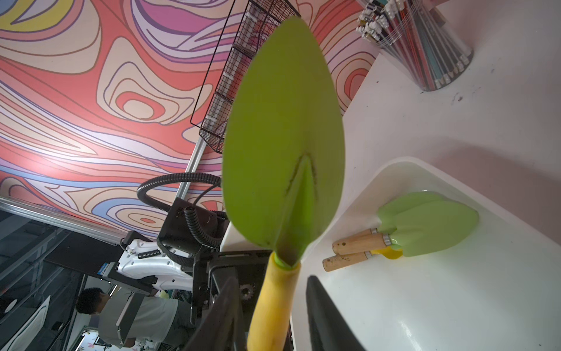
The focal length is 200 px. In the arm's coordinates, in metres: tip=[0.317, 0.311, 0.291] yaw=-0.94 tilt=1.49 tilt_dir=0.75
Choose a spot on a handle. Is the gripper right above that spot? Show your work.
Handle: pixel (273, 303)
Spot straight below the gripper: (272, 287)
Offset right in the picture ~ -0.004 m
Offset up in the picture ~ -0.004 m
Picture right, in the arm's axes = (cos(yaw), sin(yaw)) = (cos(-0.94), sin(-0.94)) = (0.590, -0.808)
Picture up, in the arm's axes = (-sin(yaw), cos(yaw)) = (0.808, 0.590)
Move = offset right * picture right + offset up * picture up = -0.004 * (0.590, -0.808) + (-0.004) * (0.808, 0.590) = (-0.006, 0.001) m
Goal = tip + move = (0.317, 0.311) + (-0.006, 0.001) = (0.311, 0.312) m
Length of the move = sqrt((-0.006)**2 + 0.001**2) = 0.006 m
Lined up (within 0.02 m)? 0.006 < 0.02, so yes
